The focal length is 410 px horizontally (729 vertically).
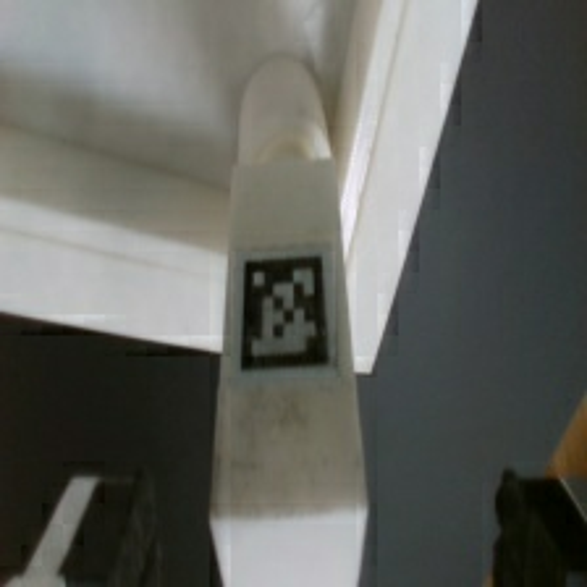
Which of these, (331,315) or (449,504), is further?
(449,504)

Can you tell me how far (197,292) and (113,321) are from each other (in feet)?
0.10

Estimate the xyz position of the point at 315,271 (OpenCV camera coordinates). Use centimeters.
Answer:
(0.5, -0.3, 10.5)

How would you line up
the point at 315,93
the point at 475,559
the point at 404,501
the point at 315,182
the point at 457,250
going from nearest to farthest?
the point at 315,182, the point at 315,93, the point at 457,250, the point at 404,501, the point at 475,559

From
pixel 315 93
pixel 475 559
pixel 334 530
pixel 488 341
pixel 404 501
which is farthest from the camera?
pixel 475 559

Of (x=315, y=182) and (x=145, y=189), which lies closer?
(x=315, y=182)

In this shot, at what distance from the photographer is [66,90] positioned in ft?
0.48

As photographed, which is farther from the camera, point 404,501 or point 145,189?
point 404,501

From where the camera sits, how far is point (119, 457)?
0.22 meters

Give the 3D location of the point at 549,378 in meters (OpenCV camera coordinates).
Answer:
(0.140, 0.028, 0.231)

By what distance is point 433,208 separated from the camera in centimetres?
18.3

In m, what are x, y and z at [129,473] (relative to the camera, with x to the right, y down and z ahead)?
(-0.090, 0.055, 0.222)

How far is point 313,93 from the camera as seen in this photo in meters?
0.14

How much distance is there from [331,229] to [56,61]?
0.336ft

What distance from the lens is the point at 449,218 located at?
0.18 meters

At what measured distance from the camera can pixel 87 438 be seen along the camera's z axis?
0.689 ft

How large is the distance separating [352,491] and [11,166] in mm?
130

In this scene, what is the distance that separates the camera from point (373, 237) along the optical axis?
0.488ft

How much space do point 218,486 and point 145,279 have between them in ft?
0.26

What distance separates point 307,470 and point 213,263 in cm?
7.5

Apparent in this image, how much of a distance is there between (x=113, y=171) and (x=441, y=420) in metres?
0.18

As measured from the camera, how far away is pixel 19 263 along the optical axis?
0.14 m

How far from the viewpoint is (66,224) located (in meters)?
0.14
